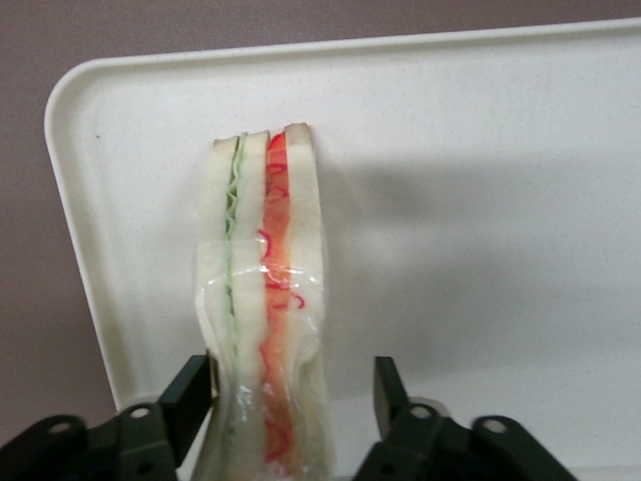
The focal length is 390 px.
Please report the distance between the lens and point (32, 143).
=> Approximately 19.2 centimetres.
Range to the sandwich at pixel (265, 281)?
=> Approximately 13.9 centimetres.
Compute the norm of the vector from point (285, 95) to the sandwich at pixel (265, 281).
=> Approximately 9.4 centimetres.
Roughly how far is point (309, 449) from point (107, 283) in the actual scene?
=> Approximately 14.5 centimetres.
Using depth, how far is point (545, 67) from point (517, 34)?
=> Approximately 2.1 centimetres.
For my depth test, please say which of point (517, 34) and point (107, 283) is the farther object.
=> Point (107, 283).
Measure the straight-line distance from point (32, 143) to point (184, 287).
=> Approximately 10.3 centimetres.
